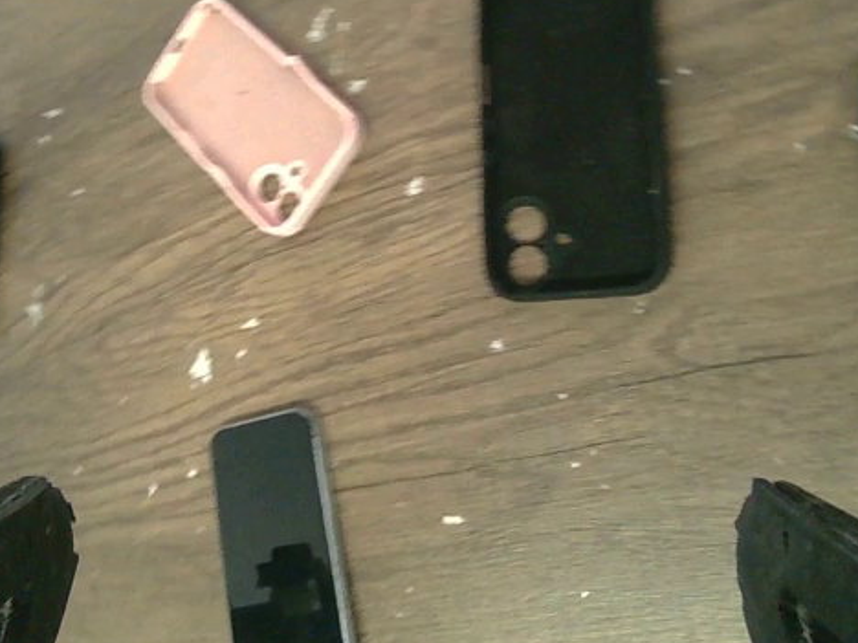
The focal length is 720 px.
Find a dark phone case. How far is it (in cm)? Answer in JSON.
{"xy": [572, 130], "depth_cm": 29.8}
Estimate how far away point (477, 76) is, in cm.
33.0
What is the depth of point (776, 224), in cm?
25.9
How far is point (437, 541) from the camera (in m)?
0.31
